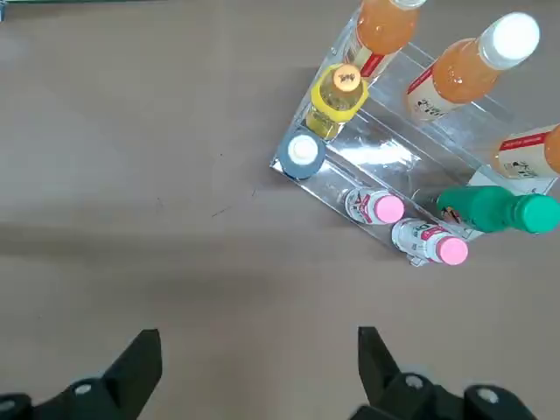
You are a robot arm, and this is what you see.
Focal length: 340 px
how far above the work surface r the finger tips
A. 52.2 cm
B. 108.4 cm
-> A. 52.2 cm
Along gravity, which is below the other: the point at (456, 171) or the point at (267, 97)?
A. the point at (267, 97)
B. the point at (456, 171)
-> A. the point at (267, 97)
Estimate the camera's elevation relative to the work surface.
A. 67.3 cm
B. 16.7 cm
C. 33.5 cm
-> A. 67.3 cm
